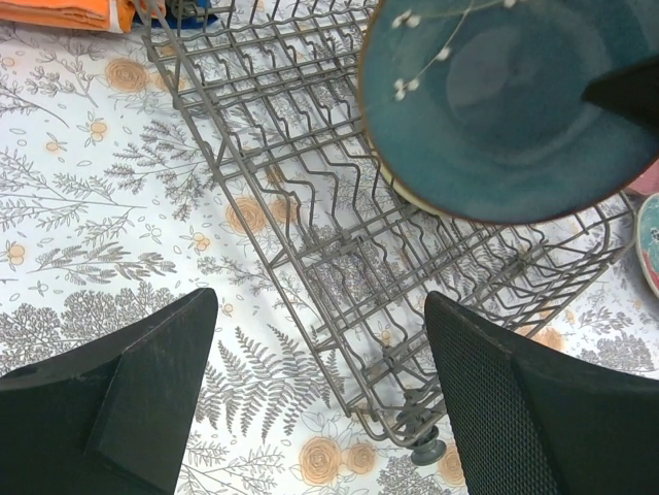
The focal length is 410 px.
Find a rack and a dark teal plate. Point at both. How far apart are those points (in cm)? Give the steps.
Rack: at (262, 81), depth: about 45.1 cm
Dark teal plate: at (488, 131), depth: about 30.4 cm
Offset across the image: about 21.7 cm
Depth offset = 45.1 - 30.4 = 14.7 cm
Distance = sqrt(offset across the image^2 + depth offset^2) = sqrt(21.7^2 + 14.7^2) = 26.2 cm
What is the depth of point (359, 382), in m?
0.324
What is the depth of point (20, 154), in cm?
34.1
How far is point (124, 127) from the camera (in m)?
0.380
